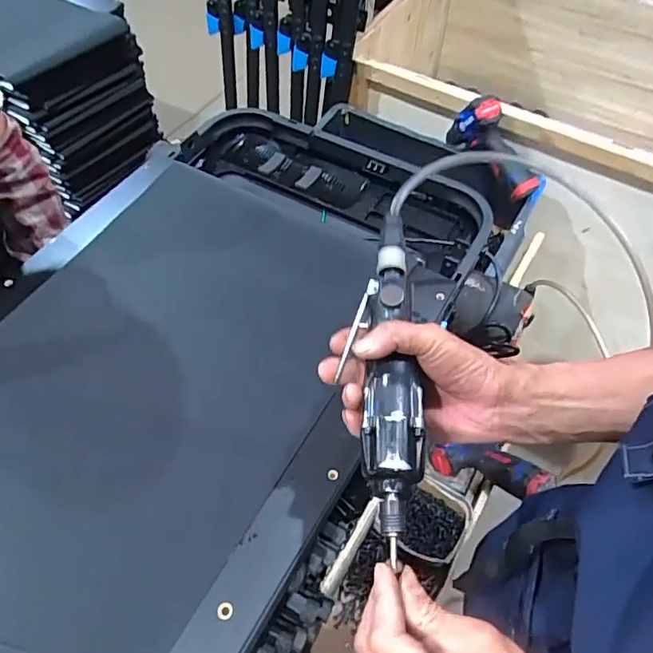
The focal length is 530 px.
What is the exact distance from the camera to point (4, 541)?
480 millimetres

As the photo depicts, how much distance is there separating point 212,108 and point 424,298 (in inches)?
94.10

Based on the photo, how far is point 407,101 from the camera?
114.8 cm

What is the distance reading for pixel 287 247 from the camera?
703 millimetres

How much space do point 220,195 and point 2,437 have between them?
398mm

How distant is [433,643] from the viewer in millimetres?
322

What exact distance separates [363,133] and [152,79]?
74.18 inches

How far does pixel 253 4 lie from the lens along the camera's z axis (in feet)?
3.69

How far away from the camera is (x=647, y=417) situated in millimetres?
346

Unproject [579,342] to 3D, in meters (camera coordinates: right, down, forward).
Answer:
(0.637, 0.039, 1.328)

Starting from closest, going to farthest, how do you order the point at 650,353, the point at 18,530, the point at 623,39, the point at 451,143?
the point at 650,353 < the point at 18,530 < the point at 451,143 < the point at 623,39

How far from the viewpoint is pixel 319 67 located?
1148 mm

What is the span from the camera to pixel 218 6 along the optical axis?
1176 mm

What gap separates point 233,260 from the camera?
679 millimetres

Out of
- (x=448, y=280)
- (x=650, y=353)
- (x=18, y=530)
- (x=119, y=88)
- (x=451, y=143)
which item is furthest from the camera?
(x=119, y=88)

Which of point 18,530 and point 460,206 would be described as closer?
point 18,530

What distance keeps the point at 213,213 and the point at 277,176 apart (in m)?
0.20

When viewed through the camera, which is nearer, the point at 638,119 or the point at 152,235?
the point at 152,235

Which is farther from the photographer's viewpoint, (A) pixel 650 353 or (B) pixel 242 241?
(B) pixel 242 241

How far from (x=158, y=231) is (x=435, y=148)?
2.224 feet

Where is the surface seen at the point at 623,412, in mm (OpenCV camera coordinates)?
(224, 65, 397)

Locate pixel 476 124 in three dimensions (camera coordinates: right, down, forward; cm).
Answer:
(28.6, -38.3, 100.1)

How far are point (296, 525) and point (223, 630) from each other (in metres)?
0.10
